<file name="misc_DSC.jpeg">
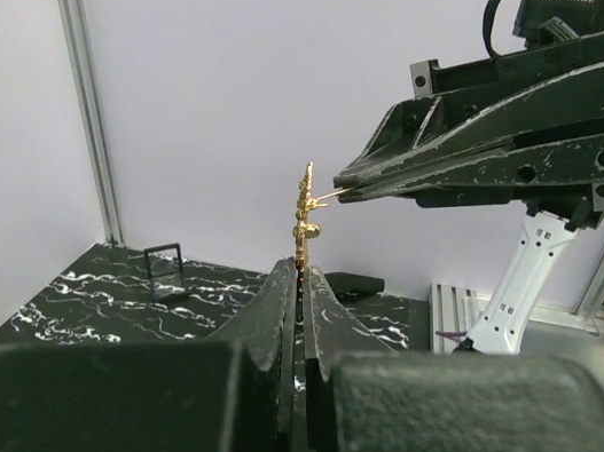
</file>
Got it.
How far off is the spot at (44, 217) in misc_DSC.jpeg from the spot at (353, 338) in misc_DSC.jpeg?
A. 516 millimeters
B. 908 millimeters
B. 908 millimeters
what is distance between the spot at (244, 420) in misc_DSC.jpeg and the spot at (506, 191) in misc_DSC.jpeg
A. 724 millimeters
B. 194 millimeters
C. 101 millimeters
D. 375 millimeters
B. 194 millimeters
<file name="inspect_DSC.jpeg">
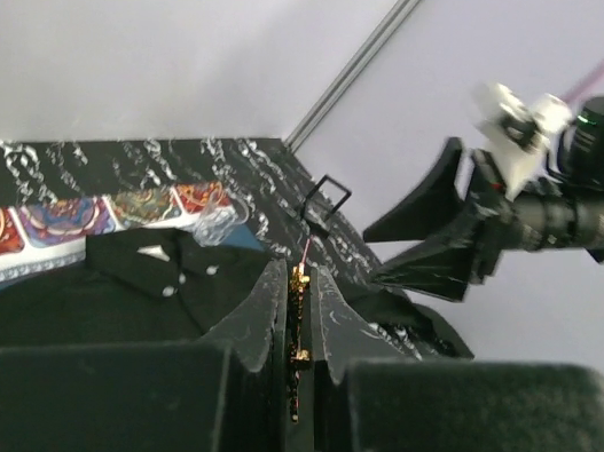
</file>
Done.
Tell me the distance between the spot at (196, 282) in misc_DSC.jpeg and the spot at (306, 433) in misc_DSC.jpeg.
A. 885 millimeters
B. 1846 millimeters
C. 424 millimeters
A. 885 millimeters
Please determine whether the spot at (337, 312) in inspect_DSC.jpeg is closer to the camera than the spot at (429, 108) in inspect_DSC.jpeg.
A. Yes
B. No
A. Yes
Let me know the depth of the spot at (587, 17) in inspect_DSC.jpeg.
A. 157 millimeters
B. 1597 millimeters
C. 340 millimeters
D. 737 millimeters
D. 737 millimeters
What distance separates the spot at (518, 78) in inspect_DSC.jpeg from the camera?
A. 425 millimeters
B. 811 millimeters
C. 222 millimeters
B. 811 millimeters
